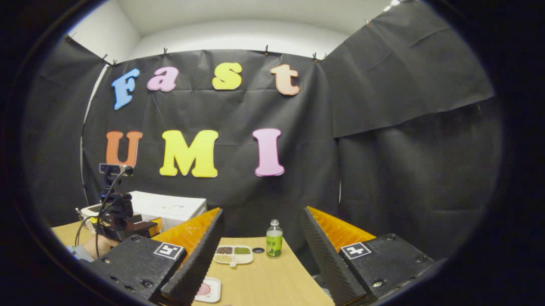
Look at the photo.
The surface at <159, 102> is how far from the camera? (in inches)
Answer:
approximately 31.4 in
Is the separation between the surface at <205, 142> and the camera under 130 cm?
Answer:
yep
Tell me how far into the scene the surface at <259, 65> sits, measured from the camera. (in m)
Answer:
approximately 0.978 m
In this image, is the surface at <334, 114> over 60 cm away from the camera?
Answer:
yep
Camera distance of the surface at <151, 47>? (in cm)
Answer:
approximately 76.1 cm
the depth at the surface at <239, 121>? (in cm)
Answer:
approximately 89.1 cm
